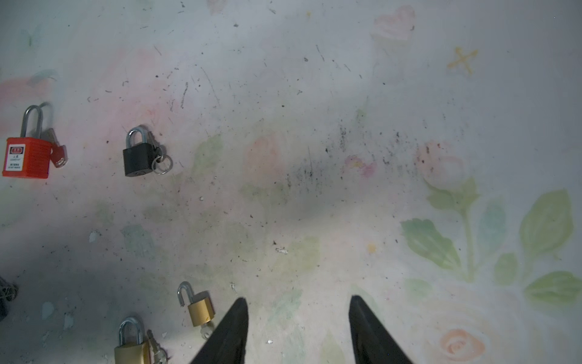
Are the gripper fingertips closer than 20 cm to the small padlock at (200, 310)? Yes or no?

yes

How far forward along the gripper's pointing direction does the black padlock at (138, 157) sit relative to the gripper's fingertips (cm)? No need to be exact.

roughly 15 cm

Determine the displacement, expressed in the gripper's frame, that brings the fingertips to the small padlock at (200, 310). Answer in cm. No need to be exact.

left by 9 cm, down by 10 cm, forward by 7 cm

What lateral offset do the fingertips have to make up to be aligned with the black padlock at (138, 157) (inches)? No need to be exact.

left by 7 in

